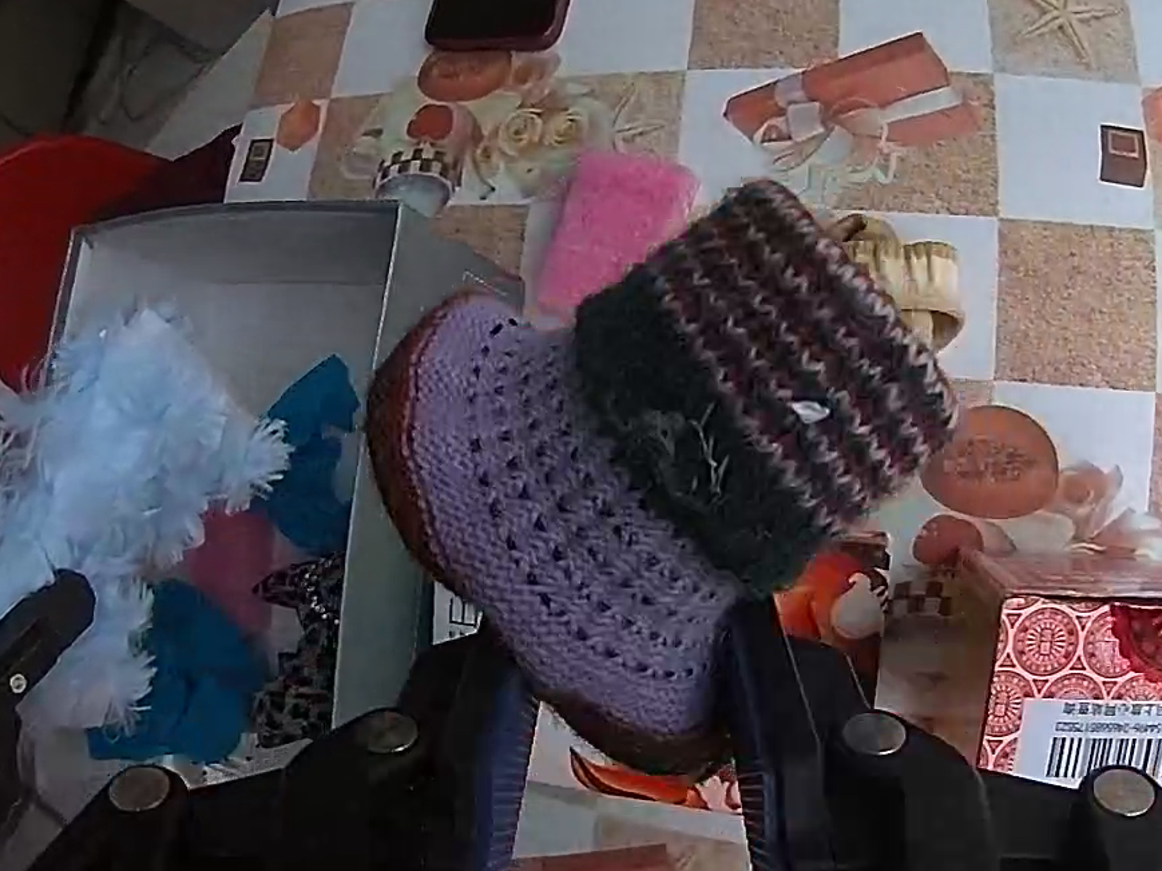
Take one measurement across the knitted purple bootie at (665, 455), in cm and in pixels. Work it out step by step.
Actual size: about 5.9 cm
Edges: (485, 615), (869, 276)
Apparent size = sqrt((869 - 485)^2 + (615 - 276)^2) = 512 px
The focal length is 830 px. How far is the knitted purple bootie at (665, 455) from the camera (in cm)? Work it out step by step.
Depth = focal length * actual size / apparent size = 830 * 5.9 / 512 = 9.6 cm
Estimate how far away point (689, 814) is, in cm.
29.1
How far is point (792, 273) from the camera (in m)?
0.090
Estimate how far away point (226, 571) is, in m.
0.361
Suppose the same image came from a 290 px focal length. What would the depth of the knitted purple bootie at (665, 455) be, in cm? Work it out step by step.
Depth = focal length * actual size / apparent size = 290 * 5.9 / 512 = 3.3 cm
